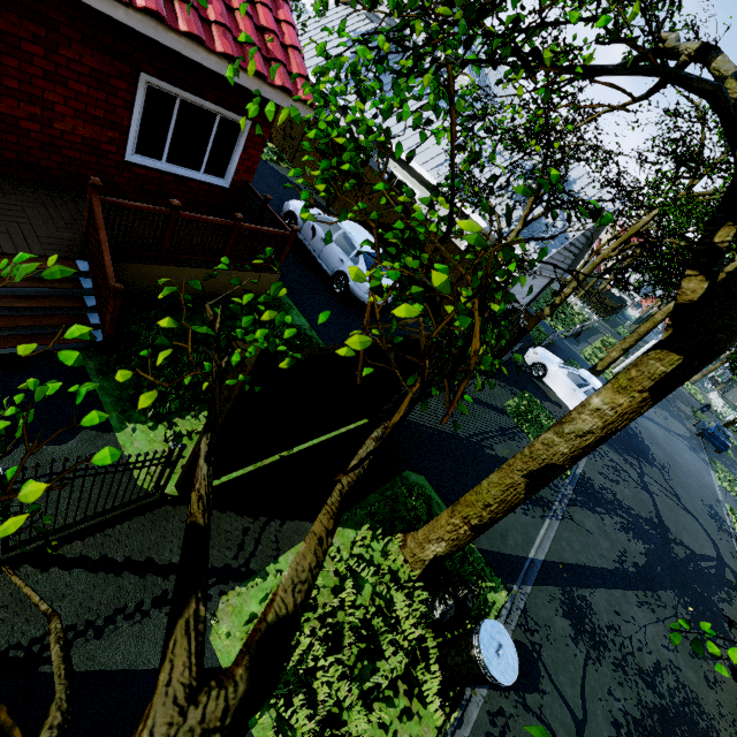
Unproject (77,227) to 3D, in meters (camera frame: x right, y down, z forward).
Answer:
(-4.48, -2.17, 5.67)

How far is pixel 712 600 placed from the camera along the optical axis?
34.8 ft

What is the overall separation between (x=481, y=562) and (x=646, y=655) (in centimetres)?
426

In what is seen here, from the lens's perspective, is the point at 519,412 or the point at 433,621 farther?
the point at 519,412

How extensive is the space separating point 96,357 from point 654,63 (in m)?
7.28

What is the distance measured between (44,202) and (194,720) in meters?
7.61

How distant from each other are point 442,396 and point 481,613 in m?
5.17

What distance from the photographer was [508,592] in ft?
21.9

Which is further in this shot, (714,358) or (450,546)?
(450,546)

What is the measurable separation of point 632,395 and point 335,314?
7179 mm

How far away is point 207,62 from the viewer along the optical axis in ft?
18.5

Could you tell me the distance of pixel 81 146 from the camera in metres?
5.95

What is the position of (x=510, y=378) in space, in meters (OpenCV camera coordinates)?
(5.35, 0.37, 13.88)

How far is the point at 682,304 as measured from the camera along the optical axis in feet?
11.8

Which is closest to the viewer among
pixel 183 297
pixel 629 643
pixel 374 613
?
pixel 183 297

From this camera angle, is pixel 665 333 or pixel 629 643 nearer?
pixel 665 333

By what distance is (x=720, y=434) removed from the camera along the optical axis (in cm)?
2578

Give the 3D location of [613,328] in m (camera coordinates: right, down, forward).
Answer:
(29.92, -4.86, 45.06)

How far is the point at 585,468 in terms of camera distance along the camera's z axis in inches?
484

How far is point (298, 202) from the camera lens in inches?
454

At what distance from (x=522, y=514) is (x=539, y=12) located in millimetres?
8579

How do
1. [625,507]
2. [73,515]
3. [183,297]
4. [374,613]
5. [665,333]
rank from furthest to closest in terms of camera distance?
[625,507] > [374,613] > [73,515] > [665,333] > [183,297]

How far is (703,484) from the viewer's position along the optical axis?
1861 cm
